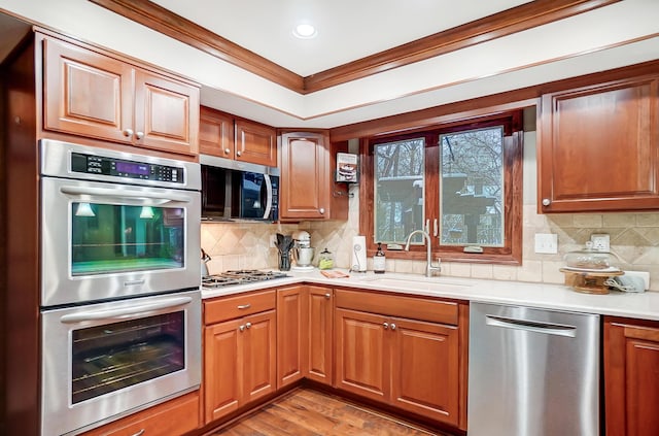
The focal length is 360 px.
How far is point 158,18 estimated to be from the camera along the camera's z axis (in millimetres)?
1934

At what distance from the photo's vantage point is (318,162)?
3164 mm

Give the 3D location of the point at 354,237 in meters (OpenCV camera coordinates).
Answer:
(0.22, 0.17, 3.19)

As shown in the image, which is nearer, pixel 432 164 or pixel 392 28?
pixel 392 28

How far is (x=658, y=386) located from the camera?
1604mm

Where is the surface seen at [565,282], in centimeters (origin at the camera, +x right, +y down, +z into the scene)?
(154, 42, 235)

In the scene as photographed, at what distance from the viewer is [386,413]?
249 centimetres

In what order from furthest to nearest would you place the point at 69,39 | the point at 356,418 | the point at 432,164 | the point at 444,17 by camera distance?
the point at 432,164
the point at 356,418
the point at 444,17
the point at 69,39

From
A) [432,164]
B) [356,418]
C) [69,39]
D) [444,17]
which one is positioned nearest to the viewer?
[69,39]

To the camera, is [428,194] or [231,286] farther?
[428,194]

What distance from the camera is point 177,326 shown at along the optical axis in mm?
2008

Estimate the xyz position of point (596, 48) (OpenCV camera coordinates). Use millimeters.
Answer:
(1303, -823, 1764)

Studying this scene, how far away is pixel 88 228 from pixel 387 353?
1891 millimetres

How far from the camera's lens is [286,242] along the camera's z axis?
3230 millimetres

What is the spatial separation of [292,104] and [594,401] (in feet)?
8.48

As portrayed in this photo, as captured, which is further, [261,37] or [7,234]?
[261,37]

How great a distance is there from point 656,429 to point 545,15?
6.69 ft

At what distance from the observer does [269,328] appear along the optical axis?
2.56m

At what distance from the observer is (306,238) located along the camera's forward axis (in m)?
3.36

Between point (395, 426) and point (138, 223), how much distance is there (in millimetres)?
1999

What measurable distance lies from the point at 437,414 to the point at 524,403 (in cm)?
53

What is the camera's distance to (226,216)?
266 cm

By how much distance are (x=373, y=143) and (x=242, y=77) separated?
1360 millimetres
